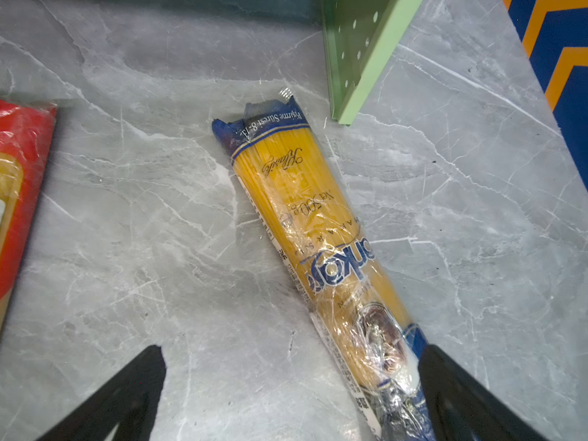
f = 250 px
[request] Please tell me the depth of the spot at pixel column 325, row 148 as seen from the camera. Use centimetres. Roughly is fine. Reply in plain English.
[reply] The camera is separated from the spot at pixel column 325, row 148 by 23 centimetres.
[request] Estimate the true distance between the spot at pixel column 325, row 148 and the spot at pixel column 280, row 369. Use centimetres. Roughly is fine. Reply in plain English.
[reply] distance from the spot at pixel column 325, row 148 to the spot at pixel column 280, row 369 is roughly 17 centimetres
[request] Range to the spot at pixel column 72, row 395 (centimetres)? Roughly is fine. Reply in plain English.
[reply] The estimated depth of the spot at pixel column 72, row 395 from the camera is 16 centimetres.
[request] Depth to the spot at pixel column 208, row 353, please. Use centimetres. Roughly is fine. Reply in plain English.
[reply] The range from the camera to the spot at pixel column 208, row 353 is 18 centimetres.
